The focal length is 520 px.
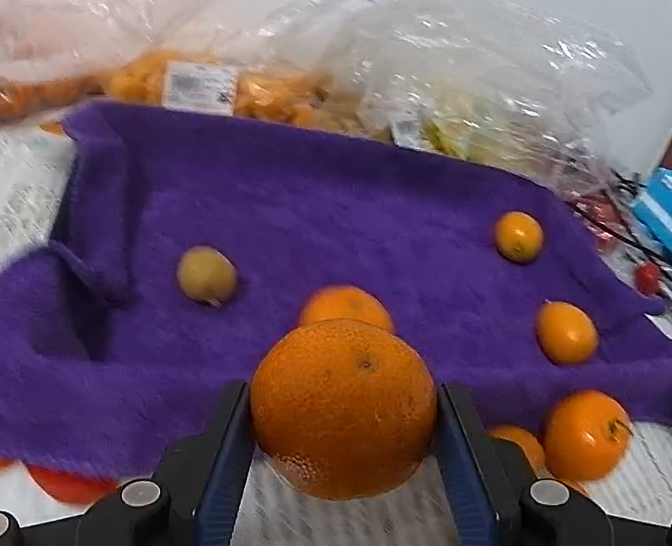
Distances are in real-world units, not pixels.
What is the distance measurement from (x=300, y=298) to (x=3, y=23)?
0.824 ft

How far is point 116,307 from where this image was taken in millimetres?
210

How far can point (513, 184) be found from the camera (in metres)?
0.382

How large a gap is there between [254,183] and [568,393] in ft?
0.727

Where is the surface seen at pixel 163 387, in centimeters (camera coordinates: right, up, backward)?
(-5.4, -3.6, -15.4)

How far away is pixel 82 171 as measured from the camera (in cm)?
22.6

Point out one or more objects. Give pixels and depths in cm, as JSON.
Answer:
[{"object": "yellow-green fruit", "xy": [208, 276], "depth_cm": 22.2}, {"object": "purple towel", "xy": [284, 208], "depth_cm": 31.4}]

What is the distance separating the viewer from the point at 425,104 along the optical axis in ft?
1.203

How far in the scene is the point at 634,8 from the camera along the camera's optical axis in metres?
0.496

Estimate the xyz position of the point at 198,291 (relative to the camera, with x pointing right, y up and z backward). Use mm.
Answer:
(-60, -8, -221)

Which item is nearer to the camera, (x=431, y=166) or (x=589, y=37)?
(x=589, y=37)

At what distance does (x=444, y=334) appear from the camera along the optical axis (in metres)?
0.267

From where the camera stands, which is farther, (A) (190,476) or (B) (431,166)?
(B) (431,166)

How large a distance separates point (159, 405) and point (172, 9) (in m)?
0.228

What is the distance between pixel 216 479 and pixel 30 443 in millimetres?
109

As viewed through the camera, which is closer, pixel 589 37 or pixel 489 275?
pixel 589 37

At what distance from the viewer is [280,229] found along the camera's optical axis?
0.295 m

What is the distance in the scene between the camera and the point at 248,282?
0.253 metres
